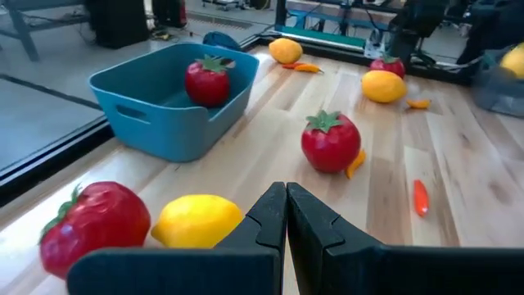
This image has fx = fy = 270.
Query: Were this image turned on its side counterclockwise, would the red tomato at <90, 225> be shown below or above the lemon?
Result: below
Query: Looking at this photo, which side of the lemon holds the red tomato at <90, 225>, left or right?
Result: left
